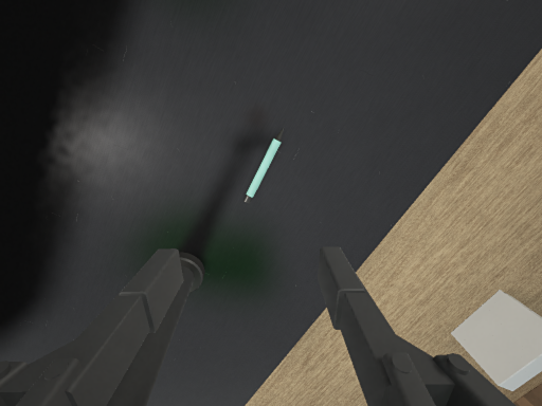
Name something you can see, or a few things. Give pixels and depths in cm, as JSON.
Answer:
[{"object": "marker", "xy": [264, 167], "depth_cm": 36.4}]

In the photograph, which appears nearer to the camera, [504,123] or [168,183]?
[168,183]

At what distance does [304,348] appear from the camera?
1.441 metres

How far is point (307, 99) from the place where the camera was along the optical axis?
343mm

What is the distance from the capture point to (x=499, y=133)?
0.992 meters

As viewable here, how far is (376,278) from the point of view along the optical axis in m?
1.260

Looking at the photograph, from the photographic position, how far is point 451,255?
123.1 centimetres

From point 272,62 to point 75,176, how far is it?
37.2cm

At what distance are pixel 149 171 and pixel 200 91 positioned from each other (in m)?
0.158

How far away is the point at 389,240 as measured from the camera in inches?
46.03

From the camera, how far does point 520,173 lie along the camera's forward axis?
1072mm

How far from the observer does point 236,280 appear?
463 mm

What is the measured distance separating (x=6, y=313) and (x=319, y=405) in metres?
2.050

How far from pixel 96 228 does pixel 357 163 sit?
491 millimetres

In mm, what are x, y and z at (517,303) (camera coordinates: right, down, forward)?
(1424, 585, 1252)

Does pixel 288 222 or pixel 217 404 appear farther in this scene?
pixel 217 404

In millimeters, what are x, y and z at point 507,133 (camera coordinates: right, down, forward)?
(1088, -319, 995)

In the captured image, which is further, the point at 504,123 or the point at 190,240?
the point at 504,123
